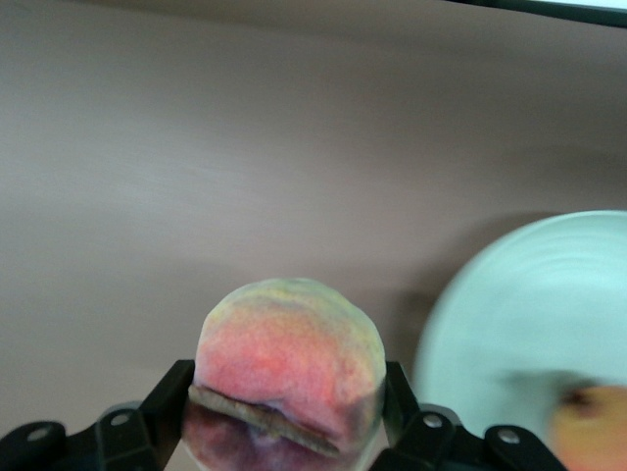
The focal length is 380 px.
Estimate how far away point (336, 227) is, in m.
0.271
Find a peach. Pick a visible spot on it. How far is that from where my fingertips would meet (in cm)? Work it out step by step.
Where the fingertips would meet: pixel (291, 375), depth ≈ 16.4 cm
Peach: pixel (290, 373), depth ≈ 11.7 cm
Forward = object depth - fingertip depth = 11.7 - 16.4 = -4.7 cm
Right of the fingertips ≈ 0.3 cm
Down from the fingertips ≈ -1.8 cm
Total distance = √(forward² + right² + down²) = √((-4.7)² + 0.3² + (-1.8)²) = 5.0 cm
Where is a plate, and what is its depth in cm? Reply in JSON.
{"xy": [525, 328], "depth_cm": 25.9}
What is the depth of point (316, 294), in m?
0.135
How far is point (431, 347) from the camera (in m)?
0.246
